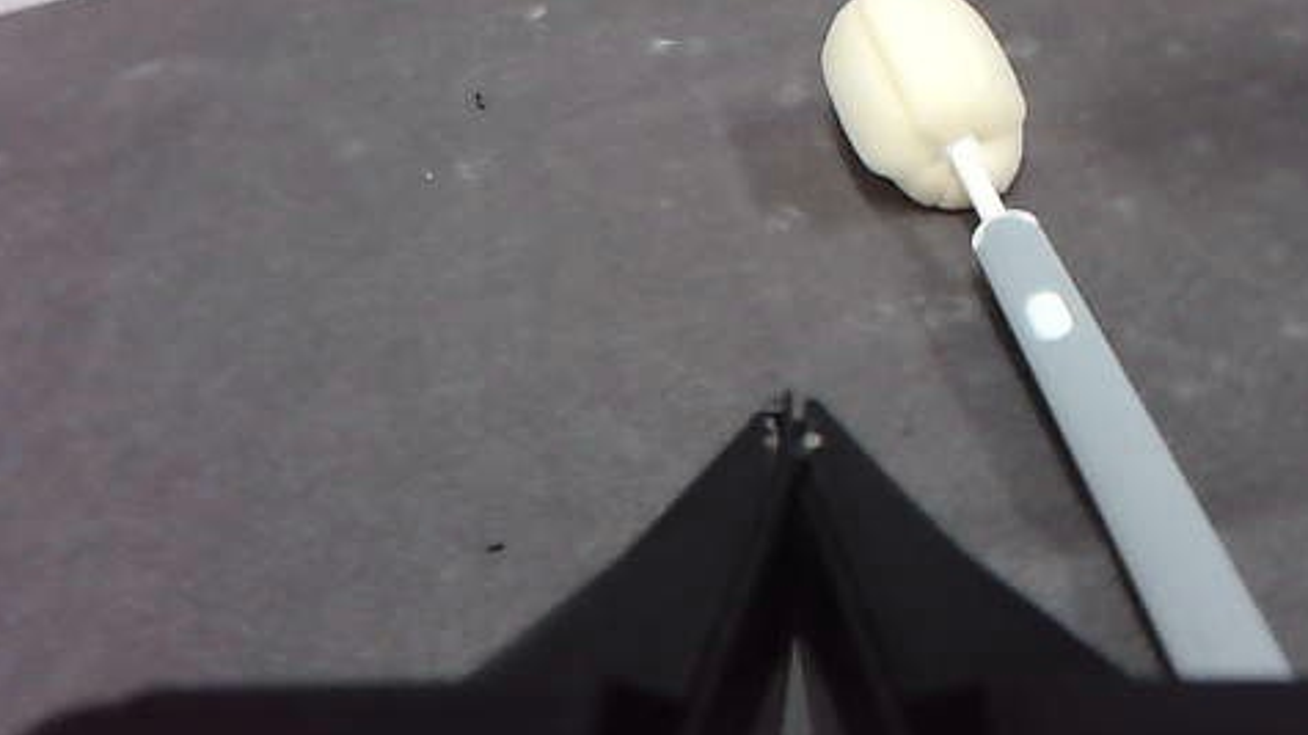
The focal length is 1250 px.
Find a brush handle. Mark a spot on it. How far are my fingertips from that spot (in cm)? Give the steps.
Where the fingertips would meet: pixel (790, 444), depth ≈ 13.3 cm
Brush handle: pixel (1207, 623), depth ≈ 22.9 cm
Forward = object depth - fingertip depth = 22.9 - 13.3 = 9.6 cm
Right of the fingertips ≈ 7.6 cm
Down from the fingertips ≈ 5.2 cm
Straight-line distance = √(forward² + right² + down²) = √(9.6² + 7.6² + 5.2²) = 13.3 cm
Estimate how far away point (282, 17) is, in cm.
60.9
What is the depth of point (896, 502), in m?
0.105
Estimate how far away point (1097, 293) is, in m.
0.334
